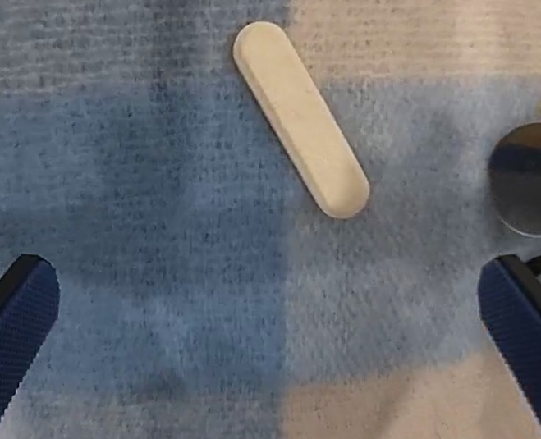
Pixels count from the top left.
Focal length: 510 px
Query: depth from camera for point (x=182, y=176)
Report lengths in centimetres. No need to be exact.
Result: 15 cm
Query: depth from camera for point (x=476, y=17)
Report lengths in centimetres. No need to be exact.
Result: 14 cm
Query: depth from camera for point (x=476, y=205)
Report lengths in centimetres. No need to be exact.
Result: 16 cm
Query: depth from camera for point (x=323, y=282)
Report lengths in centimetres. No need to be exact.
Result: 16 cm
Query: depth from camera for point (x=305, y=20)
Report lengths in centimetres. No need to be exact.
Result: 14 cm
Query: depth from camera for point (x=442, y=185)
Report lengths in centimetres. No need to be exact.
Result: 16 cm
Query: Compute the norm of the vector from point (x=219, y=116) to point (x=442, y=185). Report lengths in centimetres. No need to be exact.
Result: 7 cm
